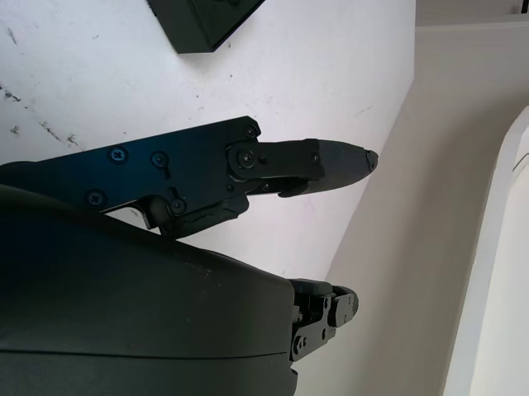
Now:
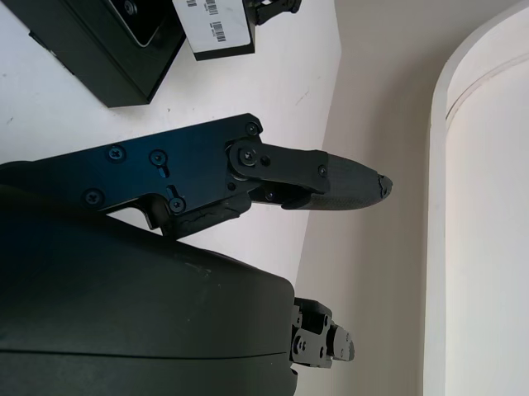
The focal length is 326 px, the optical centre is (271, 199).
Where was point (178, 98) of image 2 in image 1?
[242, 68]
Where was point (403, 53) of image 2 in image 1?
[480, 90]
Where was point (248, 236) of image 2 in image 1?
[280, 225]
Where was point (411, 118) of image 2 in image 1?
[475, 155]
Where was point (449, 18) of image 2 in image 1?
out of view
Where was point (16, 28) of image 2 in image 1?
out of view
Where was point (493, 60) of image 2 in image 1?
out of view
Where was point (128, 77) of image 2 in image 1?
[200, 22]
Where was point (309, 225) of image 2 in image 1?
[345, 240]
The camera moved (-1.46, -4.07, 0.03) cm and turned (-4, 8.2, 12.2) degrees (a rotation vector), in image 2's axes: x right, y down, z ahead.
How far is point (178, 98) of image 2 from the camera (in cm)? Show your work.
In image 1: (242, 68)
Lens distortion: small
With the camera's turn undone = (242, 68) rotated by (4, -8.2, -12.2) degrees = (161, 51)
Disparity in y = 51 - 98 = -47 px
Pixels from centre = 51 - 199 = -148 px
Depth = (focal length * move down - pixels from centre * move ahead) / disparity = (326 * (-4.07) - (-148) * 0.03) / (-47) = (-1326.82 - (-4.44)) / (-47) = -1322.38 / (-47) = 28.1 cm
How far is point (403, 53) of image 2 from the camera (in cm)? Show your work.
In image 1: (480, 90)
Lens distortion: small
With the camera's turn undone = (480, 90) rotated by (4, -8.2, -12.2) degrees = (397, 37)
Disparity in y = 37 - 53 = -16 px
Pixels from centre = 37 - 199 = -162 px
Depth = (focal length * move down - pixels from centre * move ahead) / disparity = (326 * (-4.07) - (-162) * 0.03) / (-16) = (-1326.82 - (-4.86)) / (-16) = -1321.96 / (-16) = 82.6 cm
